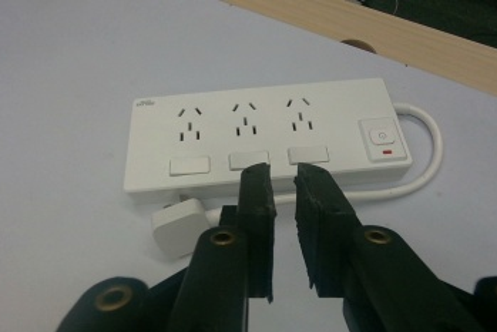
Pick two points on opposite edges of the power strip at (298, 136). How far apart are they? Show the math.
Actual span ≈ 20.8 cm
Opposite edges: (128, 151), (399, 128)
Span in pixels = √((399 - 128)² + (151 - 128)²) = 272 px
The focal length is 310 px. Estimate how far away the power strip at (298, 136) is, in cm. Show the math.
Distance = focal length · actual span / span in pixels = 310 · 20.8 / 272 = 23.7 cm
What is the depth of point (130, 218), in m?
0.237
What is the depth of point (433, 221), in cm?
22.9
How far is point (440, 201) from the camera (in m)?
0.236
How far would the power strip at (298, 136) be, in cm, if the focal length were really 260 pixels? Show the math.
Distance = focal length · actual span / span in pixels = 260 · 20.8 / 272 = 19.9 cm
